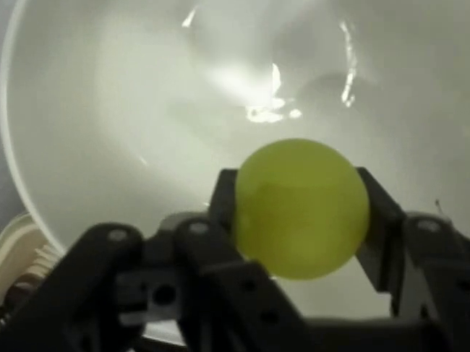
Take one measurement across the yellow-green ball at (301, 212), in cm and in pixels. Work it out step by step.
Real span ≈ 4.1 cm
Opposite edges: (301, 139), (301, 280)
Apparent span = 280 - 139 = 141 px
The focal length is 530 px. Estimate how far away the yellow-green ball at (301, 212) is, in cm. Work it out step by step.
Distance = focal length * real span / apparent span = 530 * 4.1 / 141 = 15.4 cm
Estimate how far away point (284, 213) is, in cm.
14.4
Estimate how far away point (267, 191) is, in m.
0.147
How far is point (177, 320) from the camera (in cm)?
12.4
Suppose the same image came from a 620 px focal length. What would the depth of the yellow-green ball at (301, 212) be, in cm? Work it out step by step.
Distance = focal length * real span / apparent span = 620 * 4.1 / 141 = 18.0 cm
